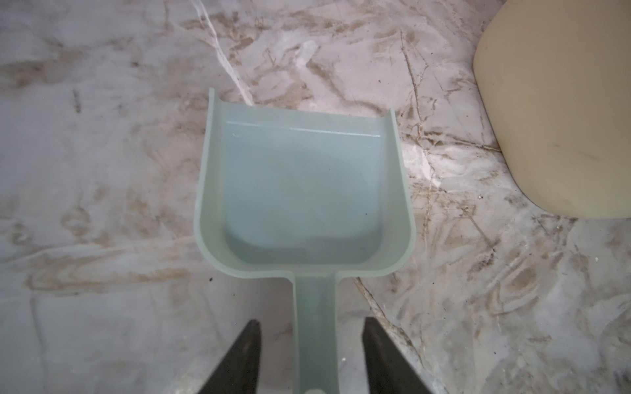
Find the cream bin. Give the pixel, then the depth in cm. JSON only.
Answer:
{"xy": [563, 119], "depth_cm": 13.6}

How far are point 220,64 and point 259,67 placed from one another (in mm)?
28

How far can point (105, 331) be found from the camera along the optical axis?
11.4 centimetres

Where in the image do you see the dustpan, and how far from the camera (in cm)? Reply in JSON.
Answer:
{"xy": [304, 190], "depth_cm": 14.8}

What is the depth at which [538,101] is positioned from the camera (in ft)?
0.485

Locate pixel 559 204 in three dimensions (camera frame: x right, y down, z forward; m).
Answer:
(0.178, -0.002, 0.158)

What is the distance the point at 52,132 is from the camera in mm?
134

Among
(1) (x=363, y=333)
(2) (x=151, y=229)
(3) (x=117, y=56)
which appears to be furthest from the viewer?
(3) (x=117, y=56)

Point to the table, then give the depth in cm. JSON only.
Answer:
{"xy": [102, 171], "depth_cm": 13.3}

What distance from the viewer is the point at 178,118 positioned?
14.9cm

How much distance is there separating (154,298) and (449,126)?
0.237 meters

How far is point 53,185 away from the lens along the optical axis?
12.7cm

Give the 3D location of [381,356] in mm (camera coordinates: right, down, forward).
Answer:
(23, 45, 72)

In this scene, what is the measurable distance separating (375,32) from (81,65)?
0.225 m

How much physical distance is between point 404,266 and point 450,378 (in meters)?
0.065

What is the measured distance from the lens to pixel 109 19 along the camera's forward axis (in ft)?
0.525

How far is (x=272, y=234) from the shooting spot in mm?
138

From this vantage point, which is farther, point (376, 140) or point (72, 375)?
point (376, 140)

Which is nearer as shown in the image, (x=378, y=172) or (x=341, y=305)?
(x=341, y=305)

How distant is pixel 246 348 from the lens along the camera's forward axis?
0.249 ft
